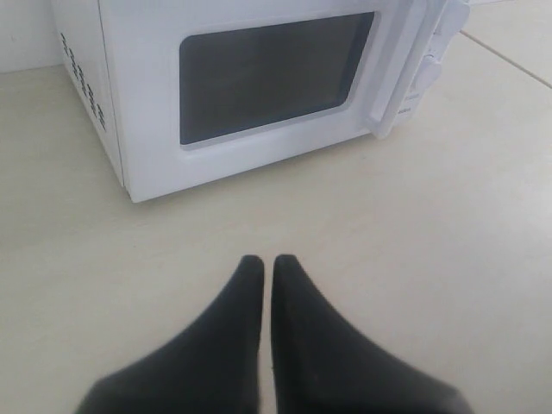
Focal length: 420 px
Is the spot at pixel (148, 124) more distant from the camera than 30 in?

No

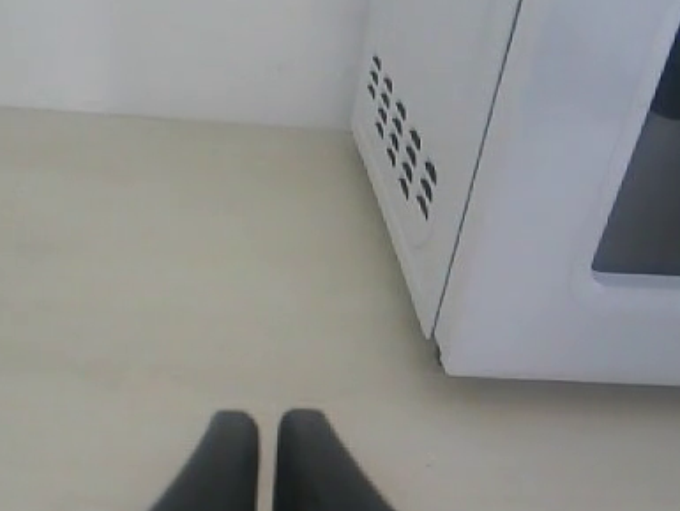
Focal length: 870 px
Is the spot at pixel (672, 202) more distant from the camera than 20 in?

No

